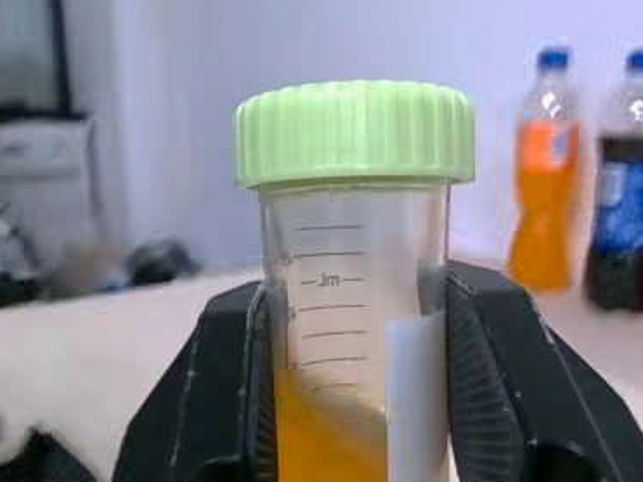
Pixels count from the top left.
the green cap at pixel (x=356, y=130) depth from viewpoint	8.3 centimetres
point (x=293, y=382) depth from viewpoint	9.4 centimetres
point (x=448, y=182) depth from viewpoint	9.1 centimetres
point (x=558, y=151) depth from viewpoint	71.2 centimetres
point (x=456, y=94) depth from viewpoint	8.9 centimetres
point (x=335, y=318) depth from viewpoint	9.0 centimetres
